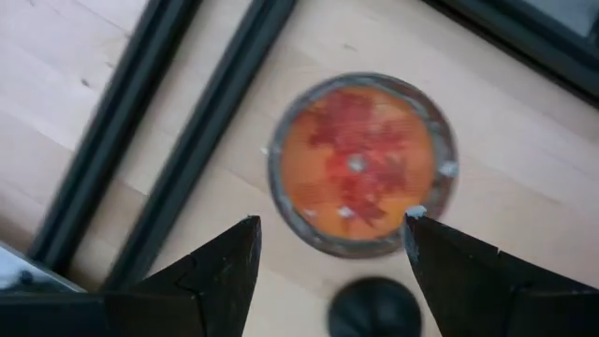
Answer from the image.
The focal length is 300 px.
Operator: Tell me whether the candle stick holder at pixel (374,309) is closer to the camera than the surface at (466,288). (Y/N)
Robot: N.
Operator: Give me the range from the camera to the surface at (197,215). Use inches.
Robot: Somewhere near 8.6 inches.
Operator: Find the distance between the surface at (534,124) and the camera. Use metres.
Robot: I'd estimate 0.198 metres.
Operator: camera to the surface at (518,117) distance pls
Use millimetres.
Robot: About 198 millimetres.
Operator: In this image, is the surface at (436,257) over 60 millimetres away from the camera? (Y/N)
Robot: Y.
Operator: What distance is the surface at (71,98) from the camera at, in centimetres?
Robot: I'd say 19.8 centimetres.
